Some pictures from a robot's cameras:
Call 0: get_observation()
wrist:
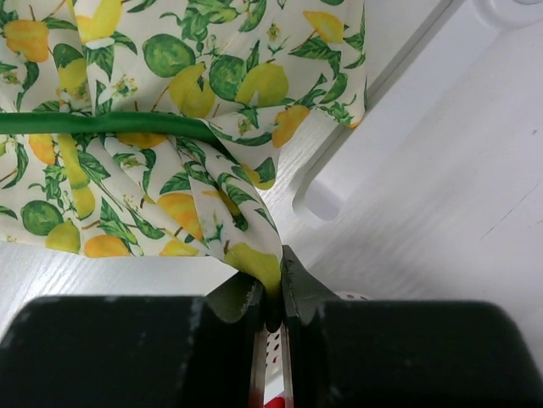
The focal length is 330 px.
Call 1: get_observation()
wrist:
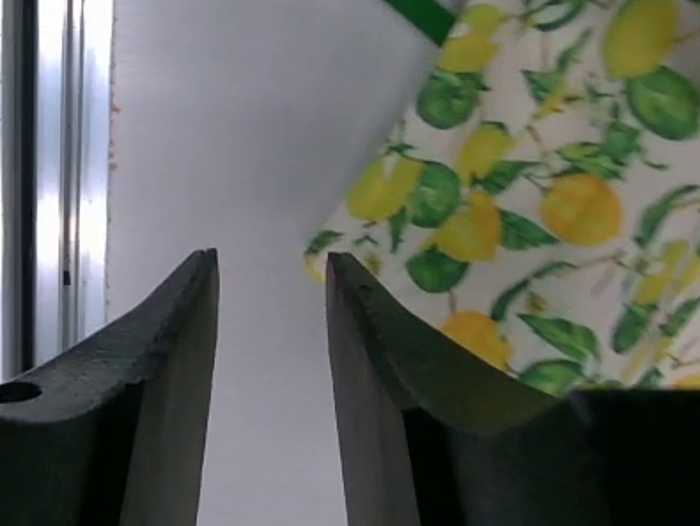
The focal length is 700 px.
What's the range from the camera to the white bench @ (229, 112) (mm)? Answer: 218 millimetres
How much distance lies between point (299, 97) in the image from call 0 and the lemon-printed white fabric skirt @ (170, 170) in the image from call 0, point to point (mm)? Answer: 80 millimetres
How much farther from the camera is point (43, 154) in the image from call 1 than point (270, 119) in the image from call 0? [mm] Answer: 44 millimetres
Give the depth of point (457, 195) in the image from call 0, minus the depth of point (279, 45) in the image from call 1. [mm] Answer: 32 millimetres
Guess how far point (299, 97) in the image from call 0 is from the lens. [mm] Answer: 177 millimetres
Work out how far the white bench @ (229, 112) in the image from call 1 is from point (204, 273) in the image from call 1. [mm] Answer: 102 millimetres
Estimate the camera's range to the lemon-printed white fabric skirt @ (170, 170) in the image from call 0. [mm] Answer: 145 millimetres
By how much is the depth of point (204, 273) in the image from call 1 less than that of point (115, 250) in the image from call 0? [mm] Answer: 55 millimetres
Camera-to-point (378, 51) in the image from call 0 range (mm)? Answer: 201 millimetres
